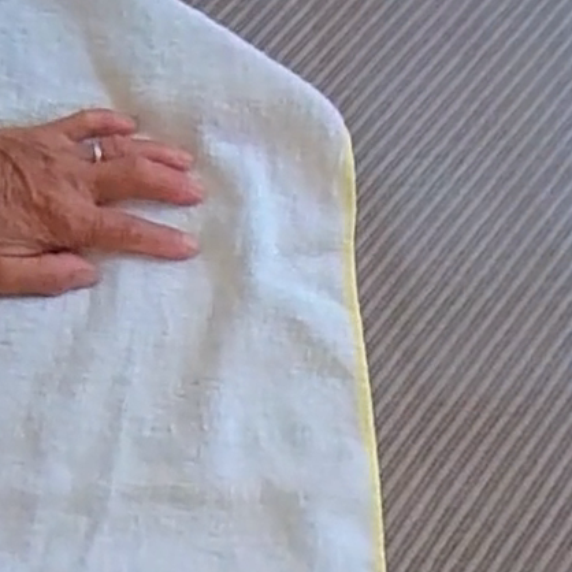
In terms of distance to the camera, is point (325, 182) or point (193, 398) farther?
point (325, 182)

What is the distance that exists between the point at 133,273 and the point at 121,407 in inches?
3.06

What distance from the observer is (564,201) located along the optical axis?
23.17 inches

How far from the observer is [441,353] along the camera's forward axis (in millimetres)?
541

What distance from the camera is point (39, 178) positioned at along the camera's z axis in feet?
1.600

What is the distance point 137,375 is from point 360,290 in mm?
142

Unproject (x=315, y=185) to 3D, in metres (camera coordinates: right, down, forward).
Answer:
(0.017, -0.062, 0.546)

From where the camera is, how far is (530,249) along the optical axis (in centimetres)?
57.5

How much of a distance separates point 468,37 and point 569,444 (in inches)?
10.37

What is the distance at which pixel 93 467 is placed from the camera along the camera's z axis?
1.556 ft

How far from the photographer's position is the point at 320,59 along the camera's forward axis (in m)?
0.581

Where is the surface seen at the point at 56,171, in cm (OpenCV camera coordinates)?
(-13.0, -6.5, 49.1)

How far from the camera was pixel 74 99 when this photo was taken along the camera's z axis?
0.536 m

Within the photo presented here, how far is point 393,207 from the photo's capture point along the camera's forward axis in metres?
0.563

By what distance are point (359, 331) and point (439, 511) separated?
10.5 cm

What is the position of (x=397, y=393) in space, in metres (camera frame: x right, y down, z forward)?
(0.061, 0.060, 0.528)

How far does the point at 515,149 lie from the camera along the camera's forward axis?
0.594m

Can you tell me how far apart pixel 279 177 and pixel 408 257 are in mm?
91

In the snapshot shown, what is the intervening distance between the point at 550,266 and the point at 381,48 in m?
0.173

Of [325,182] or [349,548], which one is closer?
[349,548]
